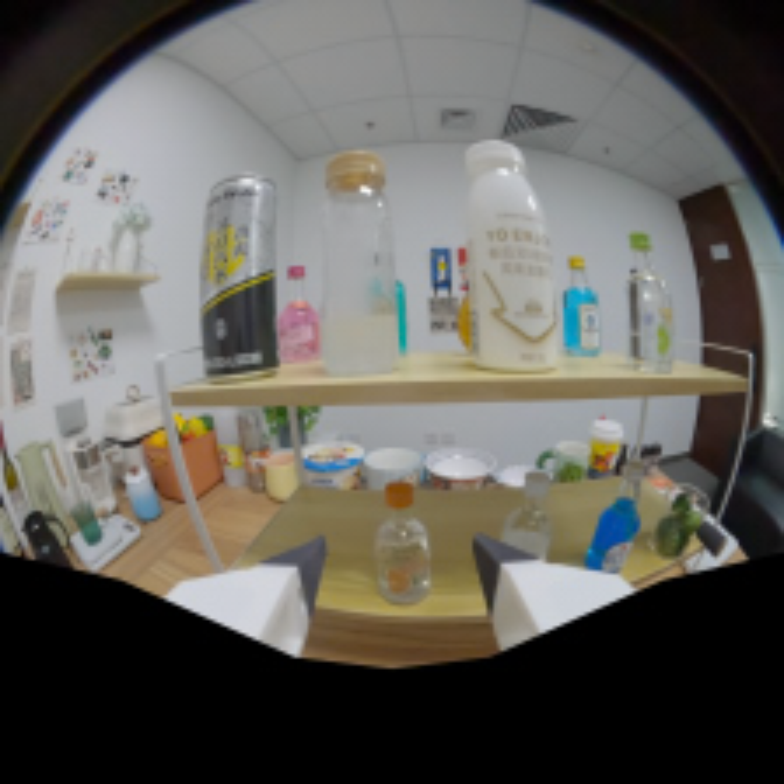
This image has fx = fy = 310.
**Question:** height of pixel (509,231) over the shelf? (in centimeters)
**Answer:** Its height is 24.8 cm.

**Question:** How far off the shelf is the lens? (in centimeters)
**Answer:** It's 19.4 cm up.

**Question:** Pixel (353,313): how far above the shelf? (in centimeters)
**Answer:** Its height is 20.5 cm.

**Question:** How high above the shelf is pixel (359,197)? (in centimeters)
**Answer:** It's 27.6 cm up.

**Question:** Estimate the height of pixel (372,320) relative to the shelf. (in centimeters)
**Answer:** Its height is 20.1 cm.

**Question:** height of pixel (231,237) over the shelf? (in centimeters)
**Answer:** Its height is 26.3 cm.

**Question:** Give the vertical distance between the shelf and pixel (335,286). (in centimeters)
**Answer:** It's 22.1 cm up.

